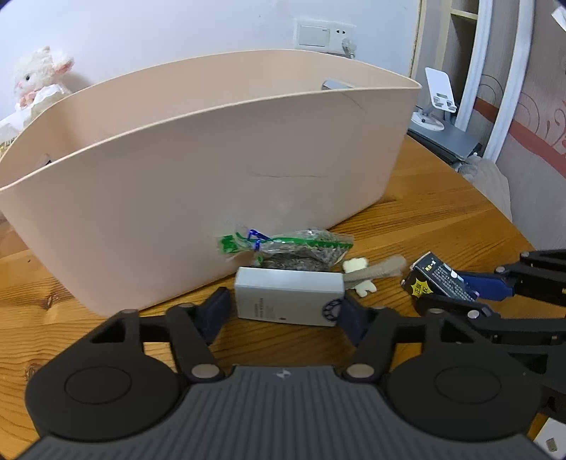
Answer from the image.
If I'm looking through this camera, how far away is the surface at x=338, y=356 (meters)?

Somewhere near 0.139 meters.

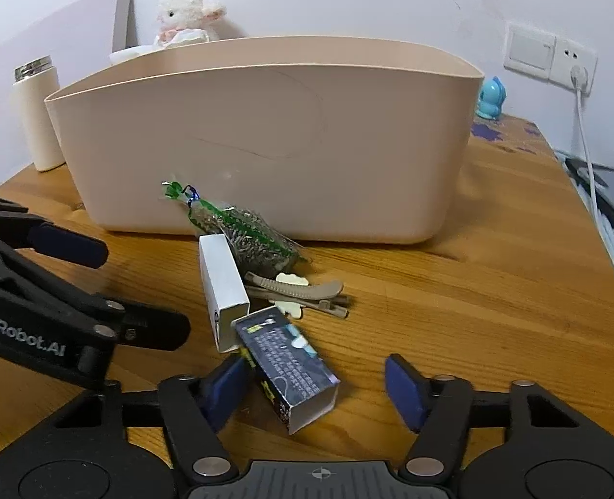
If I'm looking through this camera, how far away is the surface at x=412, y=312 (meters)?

Somewhere near 0.191 meters.

